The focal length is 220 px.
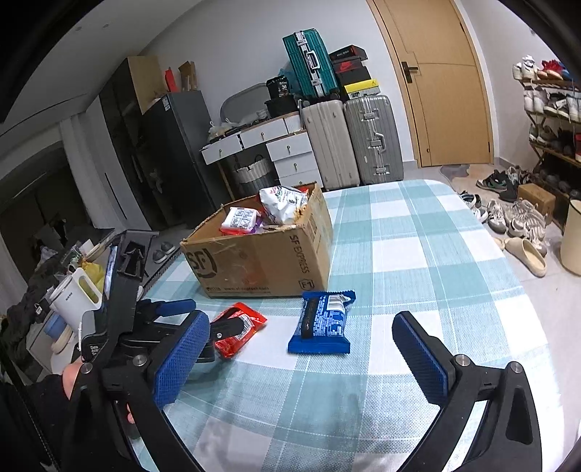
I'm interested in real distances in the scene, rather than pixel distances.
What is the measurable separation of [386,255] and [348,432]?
0.27 m

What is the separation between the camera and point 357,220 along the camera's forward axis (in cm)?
47.1

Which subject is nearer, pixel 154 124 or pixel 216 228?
pixel 216 228

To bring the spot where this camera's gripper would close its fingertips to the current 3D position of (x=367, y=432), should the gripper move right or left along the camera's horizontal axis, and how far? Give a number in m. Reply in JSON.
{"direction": "right", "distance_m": 0.060}

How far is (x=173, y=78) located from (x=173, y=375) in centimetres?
315.7

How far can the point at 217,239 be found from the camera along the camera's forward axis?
30.0cm

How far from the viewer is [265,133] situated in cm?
179.0

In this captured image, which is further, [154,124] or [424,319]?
[154,124]

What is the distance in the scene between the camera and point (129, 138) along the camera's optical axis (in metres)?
2.07

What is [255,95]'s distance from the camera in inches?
76.03

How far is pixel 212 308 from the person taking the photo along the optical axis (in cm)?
36.6

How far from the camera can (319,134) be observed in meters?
1.70

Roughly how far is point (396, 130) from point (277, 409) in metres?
1.90

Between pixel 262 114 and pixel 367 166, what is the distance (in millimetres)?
1161

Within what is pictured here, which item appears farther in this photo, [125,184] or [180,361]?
[125,184]

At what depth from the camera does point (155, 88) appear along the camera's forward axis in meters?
1.77

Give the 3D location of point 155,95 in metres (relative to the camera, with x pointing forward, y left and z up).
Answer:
(1.798, 1.794, 1.912)

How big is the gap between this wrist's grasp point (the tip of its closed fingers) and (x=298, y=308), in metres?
0.19

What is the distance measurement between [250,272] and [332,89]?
1854 millimetres

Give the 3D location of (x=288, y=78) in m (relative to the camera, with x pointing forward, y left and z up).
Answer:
(1.640, 0.117, 1.621)

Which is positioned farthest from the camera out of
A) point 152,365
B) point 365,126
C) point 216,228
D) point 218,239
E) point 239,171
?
point 239,171

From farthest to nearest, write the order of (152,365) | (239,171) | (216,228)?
(239,171), (216,228), (152,365)

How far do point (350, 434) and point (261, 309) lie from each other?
0.23m

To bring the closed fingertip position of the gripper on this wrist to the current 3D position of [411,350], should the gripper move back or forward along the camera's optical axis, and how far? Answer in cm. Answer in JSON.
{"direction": "back", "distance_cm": 4.2}

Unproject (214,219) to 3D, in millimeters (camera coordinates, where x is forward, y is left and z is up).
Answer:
(432, 176, 63)

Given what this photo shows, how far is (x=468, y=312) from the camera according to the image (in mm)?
208

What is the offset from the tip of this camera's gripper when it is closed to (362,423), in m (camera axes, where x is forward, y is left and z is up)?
(0.027, -0.057, -0.126)
